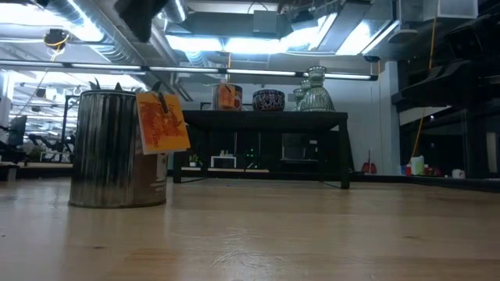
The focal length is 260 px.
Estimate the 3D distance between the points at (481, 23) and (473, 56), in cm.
4.3
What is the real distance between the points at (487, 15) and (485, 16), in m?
0.003
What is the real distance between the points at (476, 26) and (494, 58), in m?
0.048
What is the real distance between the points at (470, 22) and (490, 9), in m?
0.079
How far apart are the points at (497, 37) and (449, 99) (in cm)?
8.7
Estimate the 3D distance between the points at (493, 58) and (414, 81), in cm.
11.9
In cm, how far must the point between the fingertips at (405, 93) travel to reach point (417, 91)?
1.5
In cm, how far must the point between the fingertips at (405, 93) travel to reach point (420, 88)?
1.9
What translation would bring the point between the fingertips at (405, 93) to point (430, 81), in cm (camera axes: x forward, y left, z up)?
-1.3, -2.7, 1.3
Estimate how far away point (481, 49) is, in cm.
33.5
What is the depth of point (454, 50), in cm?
37.2
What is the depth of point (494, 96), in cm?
34.8
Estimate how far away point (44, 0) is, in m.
0.160
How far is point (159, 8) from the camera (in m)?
0.294
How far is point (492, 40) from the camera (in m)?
0.323
